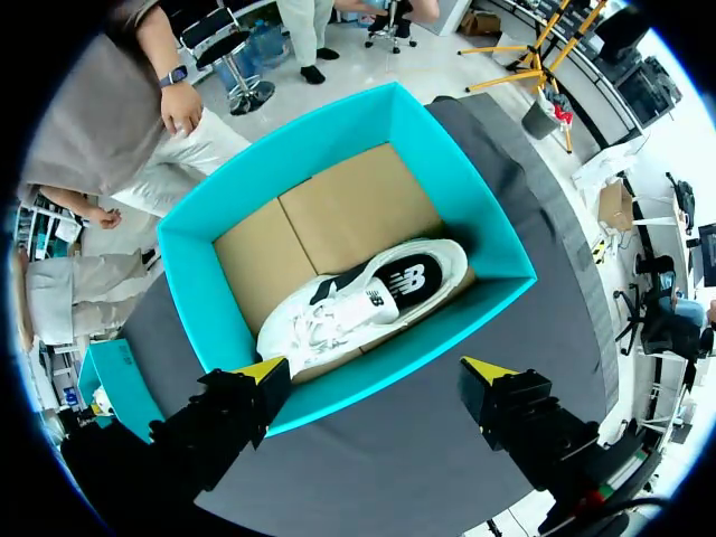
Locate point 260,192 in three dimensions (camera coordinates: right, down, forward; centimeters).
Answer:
(-17.3, -12.4, 30.7)

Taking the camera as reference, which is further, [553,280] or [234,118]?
[234,118]

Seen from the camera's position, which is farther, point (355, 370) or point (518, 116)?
point (518, 116)

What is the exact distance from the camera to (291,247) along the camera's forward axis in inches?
13.45

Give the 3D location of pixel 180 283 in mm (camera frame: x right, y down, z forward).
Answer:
(-240, 10, 216)

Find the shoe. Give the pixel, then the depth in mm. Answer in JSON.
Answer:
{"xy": [358, 303], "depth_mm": 255}

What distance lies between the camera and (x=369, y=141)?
1.096 feet

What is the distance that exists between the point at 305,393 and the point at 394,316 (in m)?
0.165

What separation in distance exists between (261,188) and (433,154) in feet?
0.804

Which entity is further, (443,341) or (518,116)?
(518,116)

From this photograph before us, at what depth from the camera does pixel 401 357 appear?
242mm

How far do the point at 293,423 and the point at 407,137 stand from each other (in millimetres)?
390

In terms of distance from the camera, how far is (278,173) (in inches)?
11.46

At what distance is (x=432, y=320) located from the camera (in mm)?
312

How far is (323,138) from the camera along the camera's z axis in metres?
0.272

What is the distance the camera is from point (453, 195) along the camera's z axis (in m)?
0.286

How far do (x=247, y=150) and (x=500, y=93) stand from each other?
200.0 centimetres

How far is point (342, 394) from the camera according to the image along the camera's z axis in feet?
0.719
